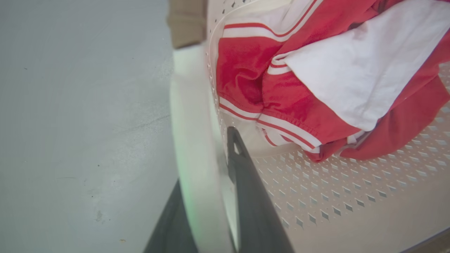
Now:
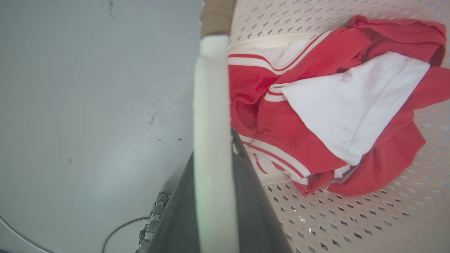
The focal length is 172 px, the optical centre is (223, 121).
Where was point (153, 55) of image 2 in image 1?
[66, 89]
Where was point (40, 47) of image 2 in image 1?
out of view
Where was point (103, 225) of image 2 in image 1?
out of view
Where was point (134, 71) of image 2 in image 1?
[43, 126]
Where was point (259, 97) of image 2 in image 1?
moved
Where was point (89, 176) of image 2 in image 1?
out of view
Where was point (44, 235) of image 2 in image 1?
out of view
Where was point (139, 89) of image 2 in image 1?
[65, 154]
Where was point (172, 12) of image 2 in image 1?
out of view
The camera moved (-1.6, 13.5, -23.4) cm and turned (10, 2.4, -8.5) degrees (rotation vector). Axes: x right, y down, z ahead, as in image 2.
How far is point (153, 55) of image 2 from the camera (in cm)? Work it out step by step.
In image 1: (66, 89)
Lens distortion: too large to triangulate
Depth by eye ≈ 43.6 cm
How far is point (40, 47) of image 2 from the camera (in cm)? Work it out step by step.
In image 1: out of view, so can't triangulate
Depth by eye ≈ 39.9 cm
